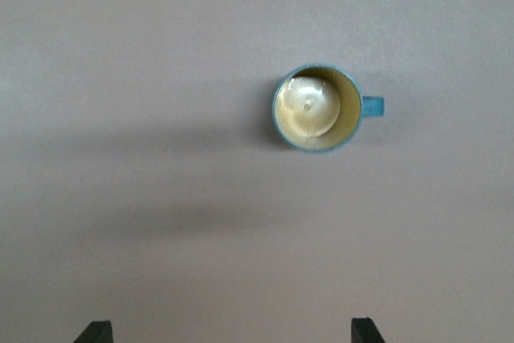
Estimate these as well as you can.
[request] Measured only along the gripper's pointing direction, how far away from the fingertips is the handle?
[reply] 276 millimetres
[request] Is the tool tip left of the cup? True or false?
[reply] true
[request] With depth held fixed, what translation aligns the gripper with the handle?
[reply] 133 millimetres to the right; 105 millimetres up
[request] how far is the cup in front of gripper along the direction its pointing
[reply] 312 millimetres
